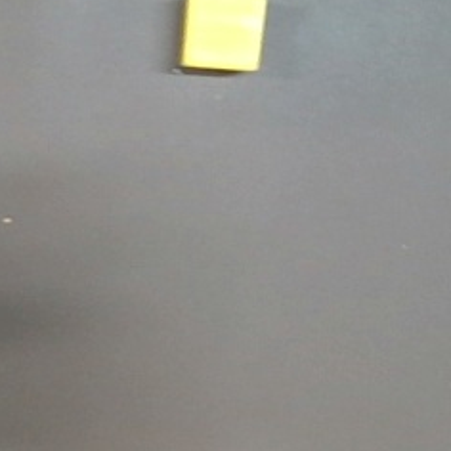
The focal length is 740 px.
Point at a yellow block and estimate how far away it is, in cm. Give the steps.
Location: (222, 23)
Opposite edges: (185, 27), (263, 33)
Apparent size = sqrt((263 - 185)**2 + (33 - 27)**2) = 78 px
Actual size ~ 5.3 cm
Distance from the camera = focal length * actual size / apparent size = 740 * 5.3 / 78 = 50.3 cm
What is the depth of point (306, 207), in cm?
57.6
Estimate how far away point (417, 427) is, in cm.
62.8
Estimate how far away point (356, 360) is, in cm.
61.2
